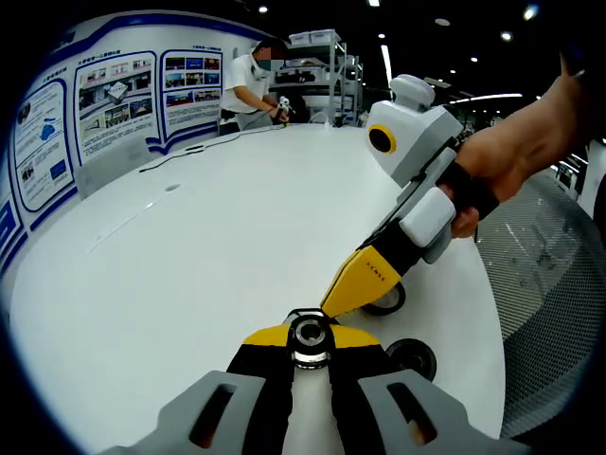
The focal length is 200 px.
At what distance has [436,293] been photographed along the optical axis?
0.16m

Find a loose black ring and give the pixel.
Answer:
(385, 301)

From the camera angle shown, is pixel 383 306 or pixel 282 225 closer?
pixel 383 306

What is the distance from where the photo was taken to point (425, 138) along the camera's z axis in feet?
0.36

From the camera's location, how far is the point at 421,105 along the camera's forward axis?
118 millimetres

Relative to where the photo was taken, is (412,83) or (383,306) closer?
(412,83)

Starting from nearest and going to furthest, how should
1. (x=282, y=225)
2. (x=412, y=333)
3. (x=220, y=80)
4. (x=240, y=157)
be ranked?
(x=412, y=333), (x=282, y=225), (x=240, y=157), (x=220, y=80)

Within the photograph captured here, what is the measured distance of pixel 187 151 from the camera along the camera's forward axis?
75.9 centimetres

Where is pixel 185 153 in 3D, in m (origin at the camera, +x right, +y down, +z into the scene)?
(-0.542, -0.355, 0.722)

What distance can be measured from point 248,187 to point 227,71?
138.1 cm

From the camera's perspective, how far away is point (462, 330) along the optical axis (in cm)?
12.5

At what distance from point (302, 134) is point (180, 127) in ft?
5.84

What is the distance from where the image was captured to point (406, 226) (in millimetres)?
97

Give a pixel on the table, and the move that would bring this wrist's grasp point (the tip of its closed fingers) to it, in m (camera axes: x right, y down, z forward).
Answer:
[190, 245], offset (-0.149, -0.042, 0.105)

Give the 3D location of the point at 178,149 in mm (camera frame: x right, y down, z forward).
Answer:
(-1509, -983, 1855)

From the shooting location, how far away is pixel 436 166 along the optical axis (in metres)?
0.10

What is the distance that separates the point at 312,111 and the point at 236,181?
7.931 feet

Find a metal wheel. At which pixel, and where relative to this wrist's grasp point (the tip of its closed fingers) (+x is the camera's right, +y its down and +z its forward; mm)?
[311,331], offset (-1, 9, 11)

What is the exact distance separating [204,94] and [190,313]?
8.951ft

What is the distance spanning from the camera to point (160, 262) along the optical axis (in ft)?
0.64
